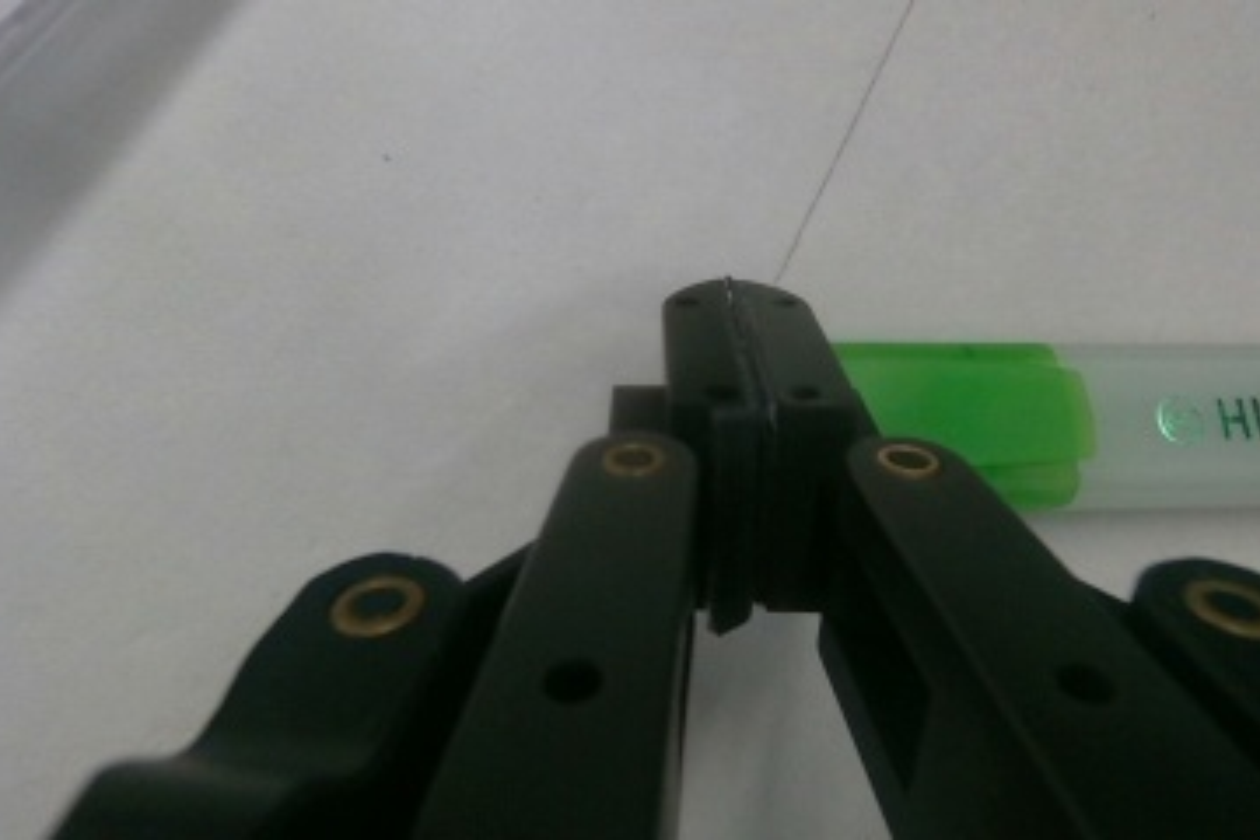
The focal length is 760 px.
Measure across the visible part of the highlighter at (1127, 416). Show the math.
Actual span ≈ 2.5 cm
Edge pixels: (1127, 348), (1127, 505)
Apparent span = 505 - 348 = 157 px
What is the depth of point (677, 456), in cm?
8.0
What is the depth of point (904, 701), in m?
0.069
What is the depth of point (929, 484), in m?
0.076
